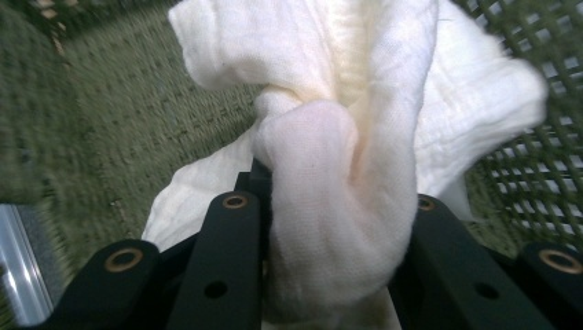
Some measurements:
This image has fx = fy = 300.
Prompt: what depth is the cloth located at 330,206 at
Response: 72 mm

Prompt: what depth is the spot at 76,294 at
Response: 52 mm

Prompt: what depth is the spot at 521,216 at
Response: 201 mm

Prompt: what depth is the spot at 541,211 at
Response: 184 mm

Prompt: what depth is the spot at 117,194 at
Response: 209 mm

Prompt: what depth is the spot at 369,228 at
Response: 71 mm

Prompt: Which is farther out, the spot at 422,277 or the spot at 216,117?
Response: the spot at 216,117

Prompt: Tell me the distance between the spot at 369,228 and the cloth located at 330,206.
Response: 11 mm

